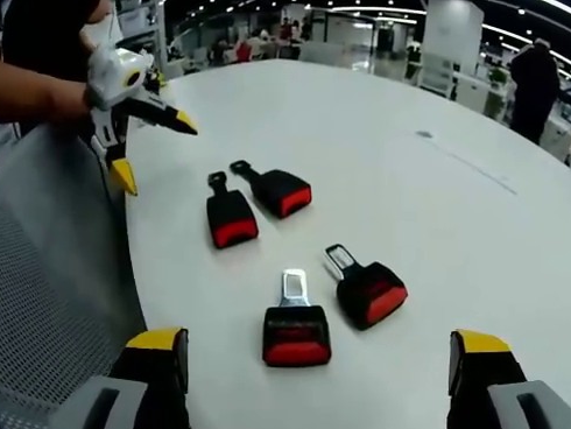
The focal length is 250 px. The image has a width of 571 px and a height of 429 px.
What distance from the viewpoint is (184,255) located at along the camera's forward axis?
265mm

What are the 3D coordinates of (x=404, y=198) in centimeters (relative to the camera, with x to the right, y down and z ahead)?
(17.2, -2.3, 32.7)

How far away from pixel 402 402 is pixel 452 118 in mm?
840

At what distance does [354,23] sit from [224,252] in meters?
6.382

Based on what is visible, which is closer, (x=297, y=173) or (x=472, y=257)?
(x=472, y=257)

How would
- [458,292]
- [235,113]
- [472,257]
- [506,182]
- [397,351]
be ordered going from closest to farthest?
[397,351]
[458,292]
[472,257]
[506,182]
[235,113]

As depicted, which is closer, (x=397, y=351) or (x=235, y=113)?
(x=397, y=351)

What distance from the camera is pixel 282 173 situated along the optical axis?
1.089 feet

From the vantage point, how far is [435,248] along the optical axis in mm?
256

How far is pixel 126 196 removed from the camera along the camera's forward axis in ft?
1.174

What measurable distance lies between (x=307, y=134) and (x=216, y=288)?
1.209ft

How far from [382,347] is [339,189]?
227 millimetres

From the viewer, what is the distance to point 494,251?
0.242 m

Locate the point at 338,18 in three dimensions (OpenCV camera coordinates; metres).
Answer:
(1.132, -4.724, 4.461)

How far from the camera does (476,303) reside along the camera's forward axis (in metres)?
0.194

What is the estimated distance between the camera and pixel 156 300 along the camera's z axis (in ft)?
0.723

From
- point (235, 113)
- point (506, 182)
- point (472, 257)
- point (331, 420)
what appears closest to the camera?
point (331, 420)

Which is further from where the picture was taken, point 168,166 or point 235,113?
point 235,113

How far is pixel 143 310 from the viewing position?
0.692 ft

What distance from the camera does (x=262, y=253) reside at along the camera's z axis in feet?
0.871

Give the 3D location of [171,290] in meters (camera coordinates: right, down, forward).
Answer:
(-0.119, 0.078, 0.230)

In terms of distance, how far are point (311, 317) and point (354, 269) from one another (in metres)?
0.067

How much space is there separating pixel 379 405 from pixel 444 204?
0.294 meters
